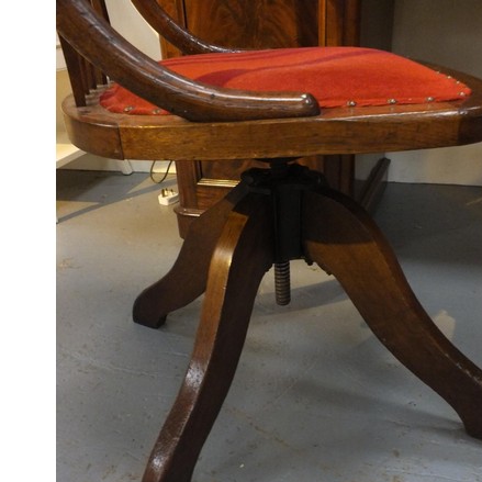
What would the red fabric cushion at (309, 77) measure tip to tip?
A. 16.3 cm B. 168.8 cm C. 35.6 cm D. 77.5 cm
C
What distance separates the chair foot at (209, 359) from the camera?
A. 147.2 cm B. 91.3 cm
B
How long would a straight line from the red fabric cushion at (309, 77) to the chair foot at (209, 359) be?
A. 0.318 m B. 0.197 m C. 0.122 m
A
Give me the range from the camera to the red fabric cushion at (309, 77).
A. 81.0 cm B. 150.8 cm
A
